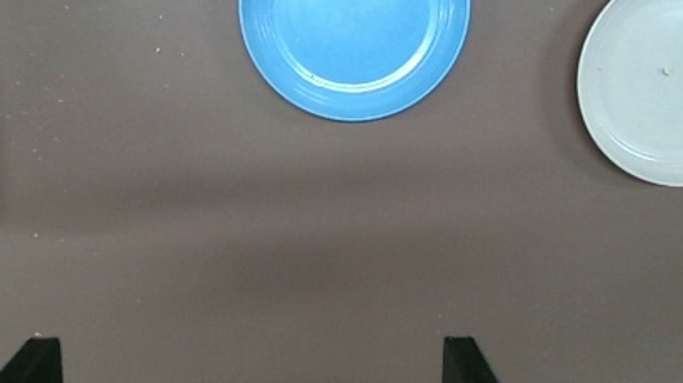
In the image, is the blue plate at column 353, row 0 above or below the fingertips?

The blue plate at column 353, row 0 appears above the fingertips in the image.

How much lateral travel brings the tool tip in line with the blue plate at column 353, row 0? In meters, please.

0.061m to the right.

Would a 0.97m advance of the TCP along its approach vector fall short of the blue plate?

no

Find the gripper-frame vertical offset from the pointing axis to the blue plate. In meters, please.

Shift 0.120m up to line up.

